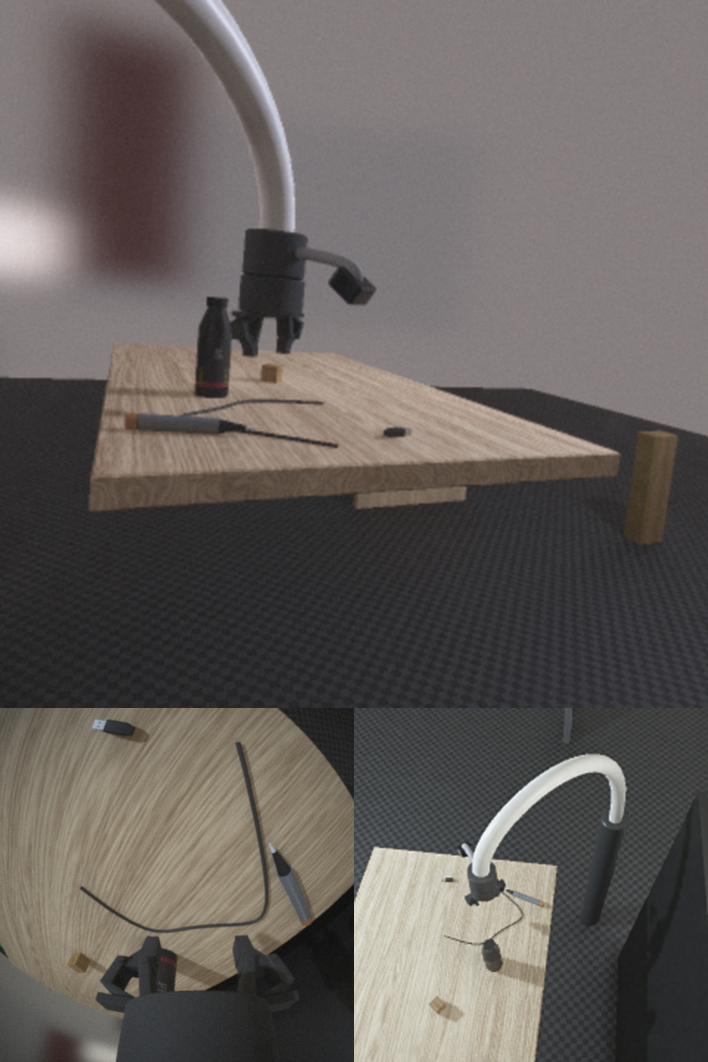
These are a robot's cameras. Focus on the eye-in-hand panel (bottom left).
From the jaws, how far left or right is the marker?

Right: 98 millimetres

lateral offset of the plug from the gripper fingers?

Left: 64 millimetres

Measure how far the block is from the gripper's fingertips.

285 millimetres

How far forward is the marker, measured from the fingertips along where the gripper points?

61 millimetres

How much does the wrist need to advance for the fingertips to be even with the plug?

67 millimetres

